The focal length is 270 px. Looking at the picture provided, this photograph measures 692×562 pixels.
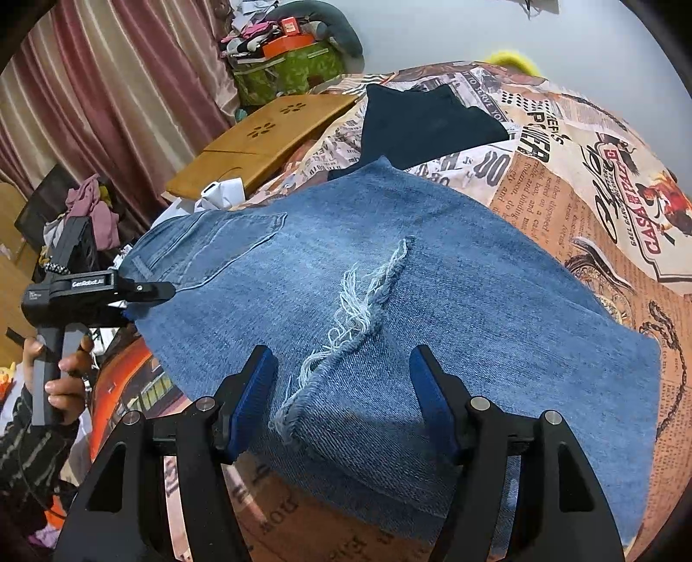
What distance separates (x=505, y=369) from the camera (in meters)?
0.111

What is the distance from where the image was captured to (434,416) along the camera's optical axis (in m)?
0.078

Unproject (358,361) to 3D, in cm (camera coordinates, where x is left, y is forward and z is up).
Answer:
(-0.9, 11.6, -3.3)

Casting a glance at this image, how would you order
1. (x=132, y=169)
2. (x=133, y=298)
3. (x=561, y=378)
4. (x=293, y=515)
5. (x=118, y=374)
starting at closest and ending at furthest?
1. (x=293, y=515)
2. (x=561, y=378)
3. (x=118, y=374)
4. (x=133, y=298)
5. (x=132, y=169)

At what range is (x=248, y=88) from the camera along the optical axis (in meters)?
1.264

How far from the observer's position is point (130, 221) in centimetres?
117.6

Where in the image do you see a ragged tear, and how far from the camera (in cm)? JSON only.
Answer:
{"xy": [359, 311], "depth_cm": 13.2}

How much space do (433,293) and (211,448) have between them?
0.125 meters

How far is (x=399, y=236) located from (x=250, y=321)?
0.109 m

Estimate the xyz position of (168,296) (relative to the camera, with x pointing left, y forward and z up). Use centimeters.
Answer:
(14.3, 19.3, -0.8)

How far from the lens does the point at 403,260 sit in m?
0.152

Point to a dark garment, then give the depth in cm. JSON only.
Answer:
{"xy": [424, 126], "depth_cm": 37.4}

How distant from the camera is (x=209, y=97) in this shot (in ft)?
3.804

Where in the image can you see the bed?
(606,208)

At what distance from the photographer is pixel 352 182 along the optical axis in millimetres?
223

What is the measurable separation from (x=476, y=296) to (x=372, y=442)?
0.096 metres

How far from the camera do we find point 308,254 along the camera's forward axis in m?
0.176

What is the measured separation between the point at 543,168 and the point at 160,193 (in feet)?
5.302

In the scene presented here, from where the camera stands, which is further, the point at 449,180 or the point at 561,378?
the point at 449,180

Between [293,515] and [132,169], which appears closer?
[293,515]
